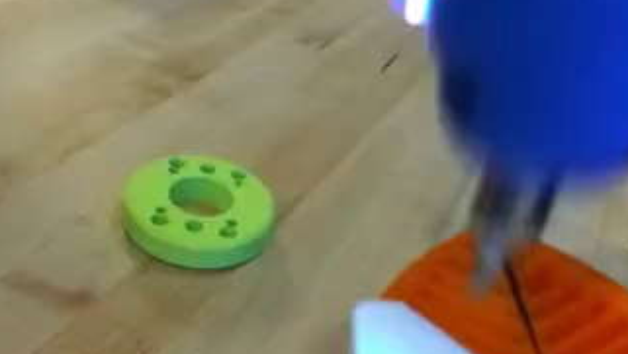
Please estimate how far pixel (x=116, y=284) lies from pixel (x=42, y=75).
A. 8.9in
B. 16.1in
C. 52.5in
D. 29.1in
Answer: A. 8.9in
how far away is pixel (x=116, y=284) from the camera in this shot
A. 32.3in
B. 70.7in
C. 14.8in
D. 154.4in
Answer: C. 14.8in
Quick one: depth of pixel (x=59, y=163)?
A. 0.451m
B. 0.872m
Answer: A. 0.451m
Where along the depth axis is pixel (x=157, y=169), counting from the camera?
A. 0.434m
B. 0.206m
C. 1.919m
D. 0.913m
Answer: A. 0.434m
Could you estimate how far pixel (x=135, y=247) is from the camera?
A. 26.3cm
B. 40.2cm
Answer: B. 40.2cm
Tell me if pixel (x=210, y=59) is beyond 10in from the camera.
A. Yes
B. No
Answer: A. Yes
